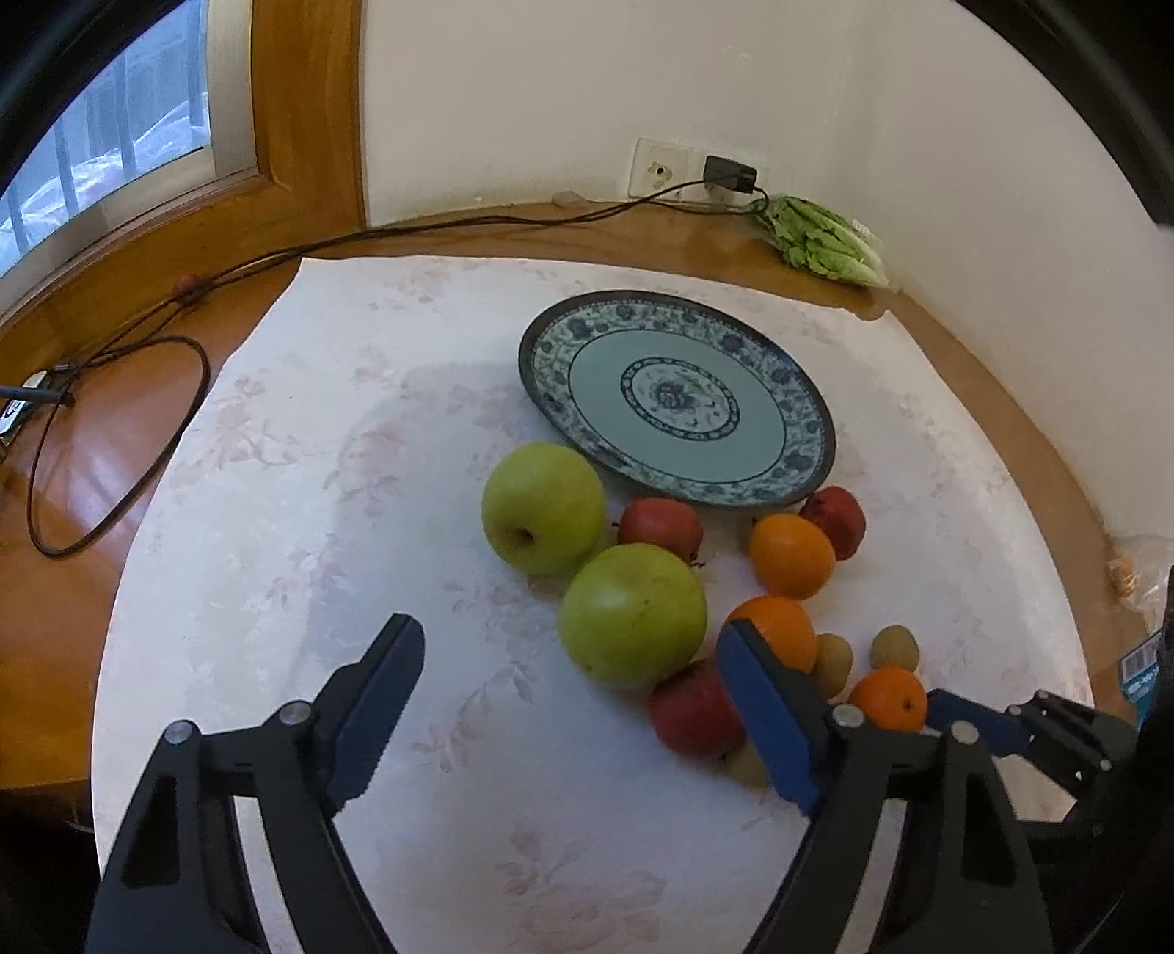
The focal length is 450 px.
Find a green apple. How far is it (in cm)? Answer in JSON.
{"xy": [633, 614], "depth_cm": 11.8}
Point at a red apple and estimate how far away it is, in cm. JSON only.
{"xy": [670, 525], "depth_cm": 15.4}
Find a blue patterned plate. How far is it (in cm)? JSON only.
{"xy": [662, 389], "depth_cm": 23.4}
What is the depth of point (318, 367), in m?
0.219
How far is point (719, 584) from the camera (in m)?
0.172
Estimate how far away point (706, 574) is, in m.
0.175
